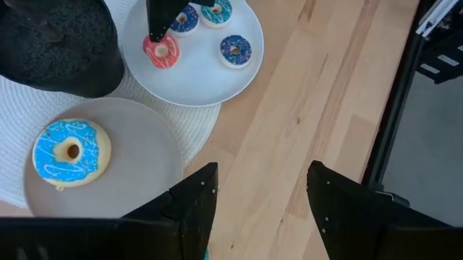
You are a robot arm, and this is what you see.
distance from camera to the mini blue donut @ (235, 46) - 34.2 cm
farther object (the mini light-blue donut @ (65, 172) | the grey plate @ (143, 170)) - The grey plate
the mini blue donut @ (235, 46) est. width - 4.4 cm
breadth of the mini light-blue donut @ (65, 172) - 7.1 cm
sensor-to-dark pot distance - 24.1 cm
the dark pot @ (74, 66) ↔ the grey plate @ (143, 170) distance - 14.6 cm
